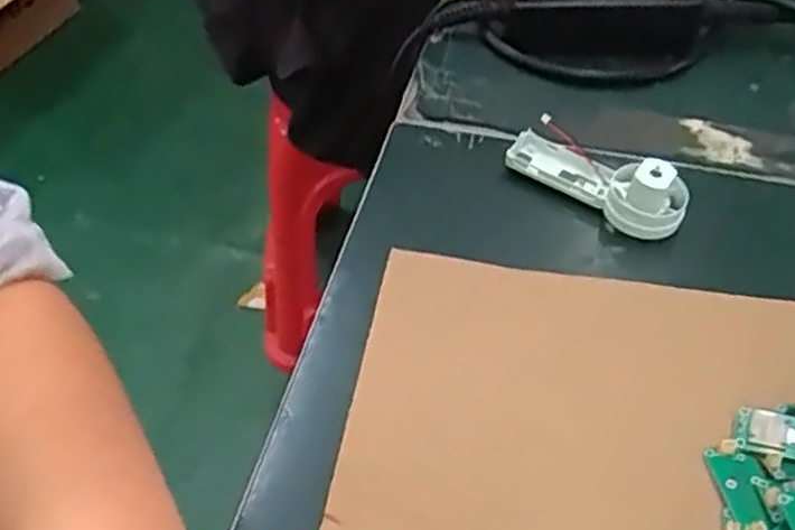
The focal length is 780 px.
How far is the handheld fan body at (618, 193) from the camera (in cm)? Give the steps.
Opposite edges: (504, 164), (687, 207)
True span ≈ 9.4 cm
Span in the image = √((687 − 504)² + (207 − 164)²) = 188 px
Distance from the camera = focal length × true span ÷ span in the image = 780 × 9.4 ÷ 188 = 39.0 cm
